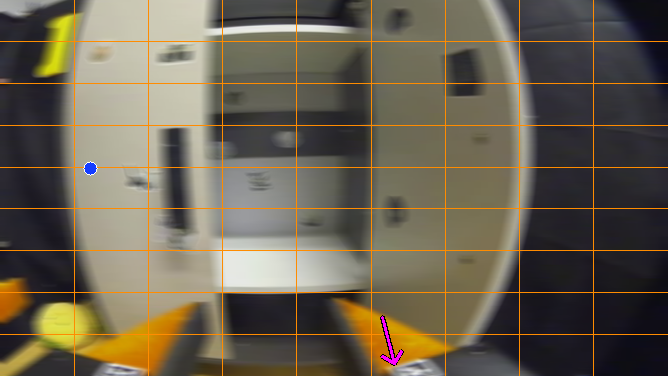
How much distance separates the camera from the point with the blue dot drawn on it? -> 29.5 cm.
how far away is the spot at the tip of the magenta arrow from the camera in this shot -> 8.5 cm.
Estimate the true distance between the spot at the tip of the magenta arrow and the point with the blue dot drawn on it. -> 45.4 cm.
